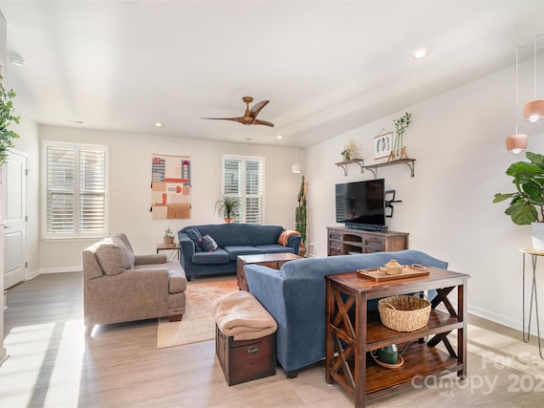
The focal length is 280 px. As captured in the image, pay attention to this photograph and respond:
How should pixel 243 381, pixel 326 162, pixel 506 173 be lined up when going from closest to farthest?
pixel 243 381
pixel 506 173
pixel 326 162

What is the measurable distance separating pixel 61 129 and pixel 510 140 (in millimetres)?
6947

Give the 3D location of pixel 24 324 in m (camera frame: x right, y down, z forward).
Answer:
(-2.68, 1.30, 3.06)

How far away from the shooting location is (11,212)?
4432 mm

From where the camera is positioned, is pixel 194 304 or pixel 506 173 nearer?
pixel 506 173

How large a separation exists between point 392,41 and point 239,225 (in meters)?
4.32

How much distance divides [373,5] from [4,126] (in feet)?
8.98

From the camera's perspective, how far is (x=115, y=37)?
2.53 meters

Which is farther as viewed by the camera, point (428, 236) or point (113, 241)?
point (428, 236)

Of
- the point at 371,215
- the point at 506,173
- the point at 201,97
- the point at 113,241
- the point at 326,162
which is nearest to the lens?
the point at 506,173

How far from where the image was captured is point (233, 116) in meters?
4.69

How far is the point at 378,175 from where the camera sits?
194 inches

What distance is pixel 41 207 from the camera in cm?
532

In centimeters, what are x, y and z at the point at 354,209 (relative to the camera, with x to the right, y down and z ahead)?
(150, 11, 510)

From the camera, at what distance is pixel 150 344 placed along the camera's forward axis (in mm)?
2663

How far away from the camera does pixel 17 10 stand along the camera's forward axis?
86.0 inches

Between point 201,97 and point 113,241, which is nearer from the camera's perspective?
point 113,241

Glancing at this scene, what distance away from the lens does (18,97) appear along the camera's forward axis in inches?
156

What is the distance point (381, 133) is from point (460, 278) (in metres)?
3.31

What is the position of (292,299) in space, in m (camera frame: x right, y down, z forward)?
(0.14, 0.68, 1.98)

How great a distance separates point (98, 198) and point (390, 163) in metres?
5.54

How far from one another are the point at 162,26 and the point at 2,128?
1406 mm

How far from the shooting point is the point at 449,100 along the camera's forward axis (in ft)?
12.0
